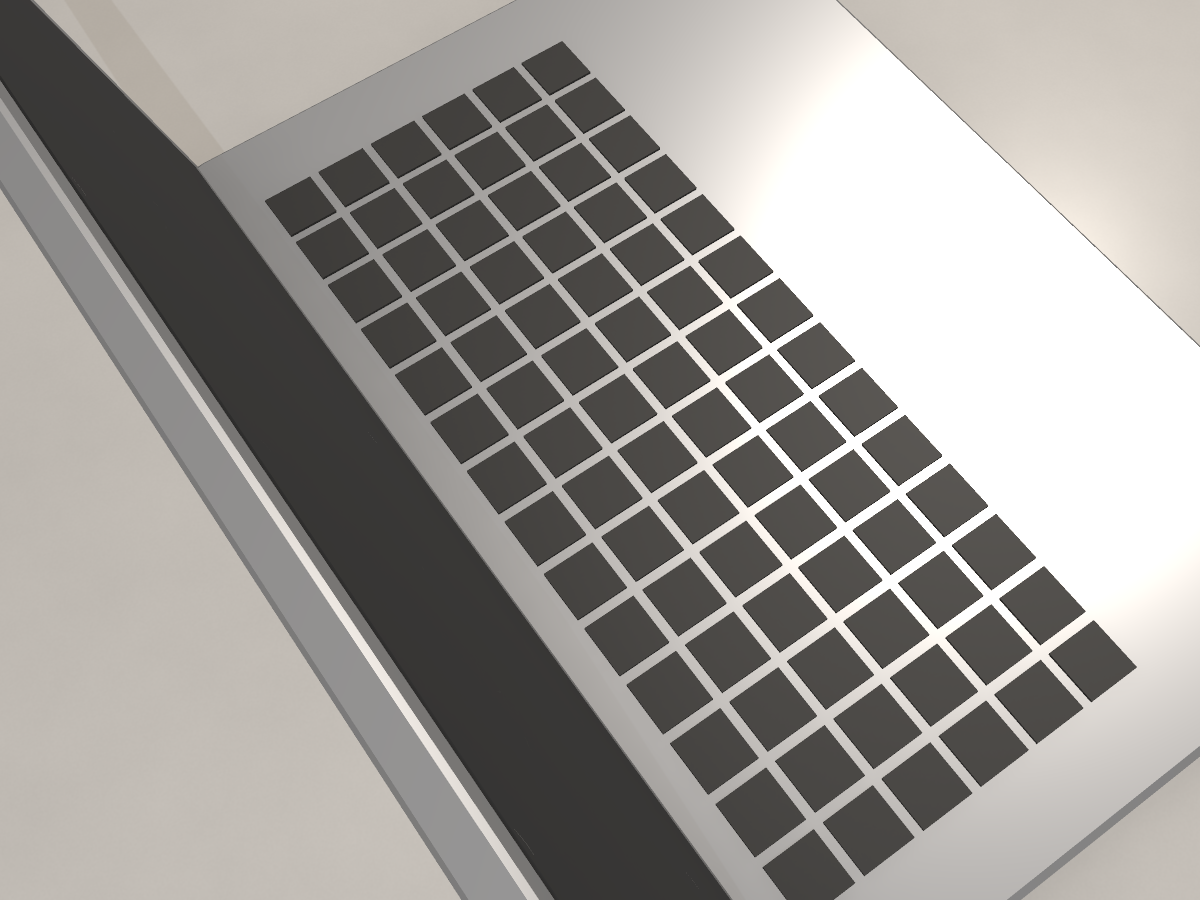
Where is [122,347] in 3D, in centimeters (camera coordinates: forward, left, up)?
(22.0, 7.0, 1.5)

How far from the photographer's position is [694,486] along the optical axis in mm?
412

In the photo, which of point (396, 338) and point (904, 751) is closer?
point (904, 751)

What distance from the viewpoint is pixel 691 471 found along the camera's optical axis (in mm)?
416

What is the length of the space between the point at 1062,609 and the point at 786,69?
19.7cm

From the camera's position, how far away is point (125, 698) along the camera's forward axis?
0.398 m

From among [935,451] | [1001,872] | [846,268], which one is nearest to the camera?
[1001,872]

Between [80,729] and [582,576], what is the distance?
13.9cm

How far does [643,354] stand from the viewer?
1.422ft

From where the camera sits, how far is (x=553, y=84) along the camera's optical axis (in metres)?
0.479

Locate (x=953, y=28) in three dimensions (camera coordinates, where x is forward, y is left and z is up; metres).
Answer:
(0.506, -0.120, 0.143)

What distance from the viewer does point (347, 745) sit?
1.287 ft

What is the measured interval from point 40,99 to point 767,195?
0.793 ft

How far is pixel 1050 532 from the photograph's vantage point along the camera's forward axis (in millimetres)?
407

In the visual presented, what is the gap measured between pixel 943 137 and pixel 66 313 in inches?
10.91

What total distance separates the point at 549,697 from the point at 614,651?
0.073m

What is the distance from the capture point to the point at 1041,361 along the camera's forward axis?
1.416 feet

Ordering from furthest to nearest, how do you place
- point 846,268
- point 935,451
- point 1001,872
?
point 846,268
point 935,451
point 1001,872

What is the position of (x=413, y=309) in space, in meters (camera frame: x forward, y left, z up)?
(0.441, 0.055, 0.042)

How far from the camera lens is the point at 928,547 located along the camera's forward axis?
1.325 feet

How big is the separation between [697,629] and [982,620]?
75 millimetres

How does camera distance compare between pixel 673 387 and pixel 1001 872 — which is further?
pixel 673 387

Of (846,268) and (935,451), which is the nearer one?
(935,451)
